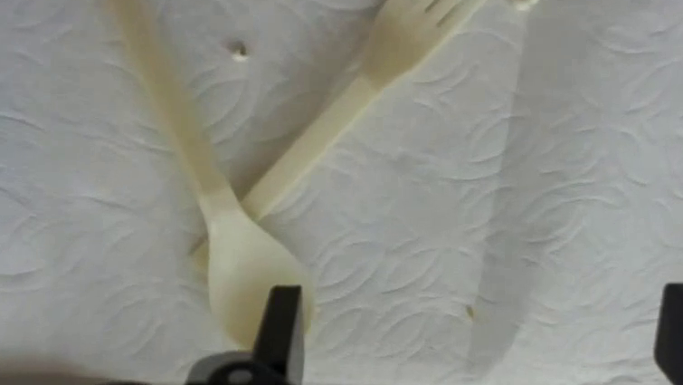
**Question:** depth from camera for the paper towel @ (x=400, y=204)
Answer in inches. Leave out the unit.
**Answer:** 9.7

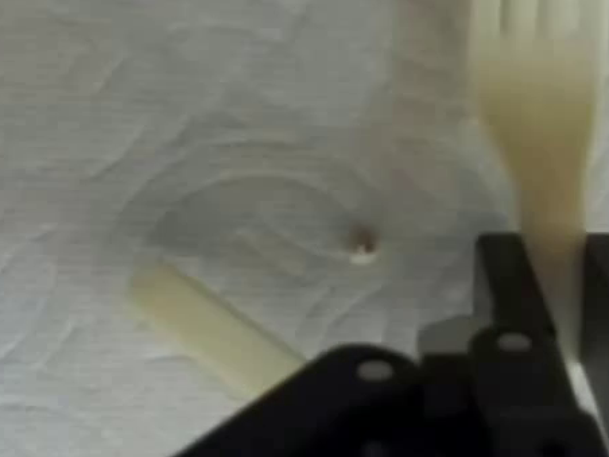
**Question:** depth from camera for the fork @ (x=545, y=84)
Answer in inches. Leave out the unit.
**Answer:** 6.6

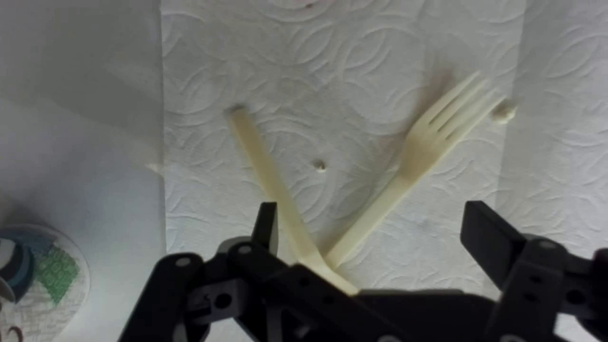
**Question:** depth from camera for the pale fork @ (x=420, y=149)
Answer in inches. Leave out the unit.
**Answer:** 7.3

